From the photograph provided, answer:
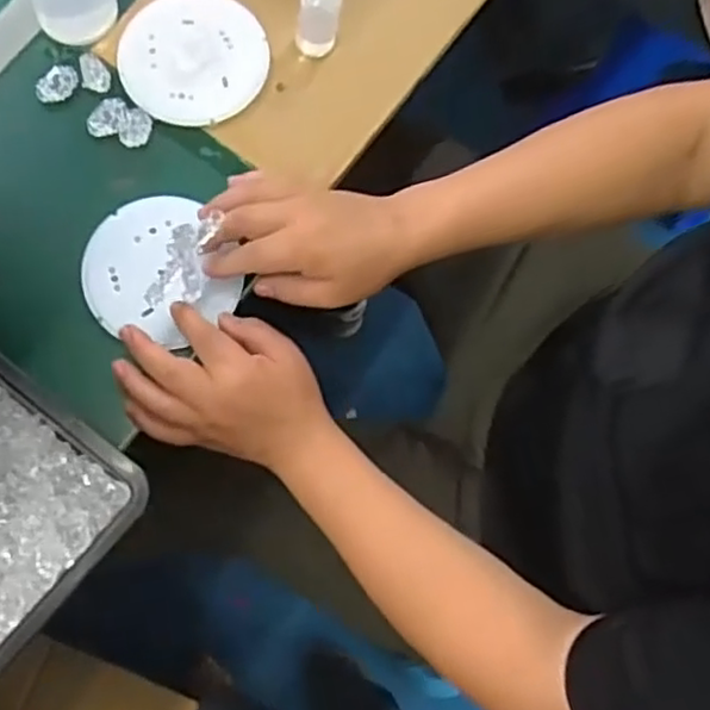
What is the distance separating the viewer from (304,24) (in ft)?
2.328

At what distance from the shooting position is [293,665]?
124.7 cm

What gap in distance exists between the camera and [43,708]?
38.48 inches

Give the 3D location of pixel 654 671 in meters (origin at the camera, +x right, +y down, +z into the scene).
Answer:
(0.161, 0.173, 0.450)

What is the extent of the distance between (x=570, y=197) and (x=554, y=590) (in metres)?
0.312

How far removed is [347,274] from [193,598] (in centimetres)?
80.2

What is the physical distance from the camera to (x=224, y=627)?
1247 mm

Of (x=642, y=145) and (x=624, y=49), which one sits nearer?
(x=642, y=145)

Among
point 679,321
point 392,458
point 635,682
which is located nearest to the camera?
point 635,682

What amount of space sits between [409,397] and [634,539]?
831 millimetres

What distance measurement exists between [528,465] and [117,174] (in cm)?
41.9

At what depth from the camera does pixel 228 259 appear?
0.643 meters

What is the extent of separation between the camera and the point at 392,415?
136.3 centimetres

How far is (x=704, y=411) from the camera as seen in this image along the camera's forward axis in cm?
50.7

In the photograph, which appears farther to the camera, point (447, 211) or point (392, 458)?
point (392, 458)

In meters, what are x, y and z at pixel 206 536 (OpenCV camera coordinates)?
(-0.230, 0.281, 1.198)

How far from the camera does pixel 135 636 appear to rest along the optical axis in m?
1.228

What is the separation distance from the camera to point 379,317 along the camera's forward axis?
4.821ft

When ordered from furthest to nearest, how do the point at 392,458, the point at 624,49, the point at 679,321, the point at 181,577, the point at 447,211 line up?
the point at 624,49 > the point at 181,577 > the point at 392,458 > the point at 447,211 > the point at 679,321

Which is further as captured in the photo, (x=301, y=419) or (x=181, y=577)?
(x=181, y=577)

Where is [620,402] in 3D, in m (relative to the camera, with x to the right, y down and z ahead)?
(0.177, 0.033, 0.563)

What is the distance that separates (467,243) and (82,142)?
1.116ft

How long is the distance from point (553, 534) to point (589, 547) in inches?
1.43
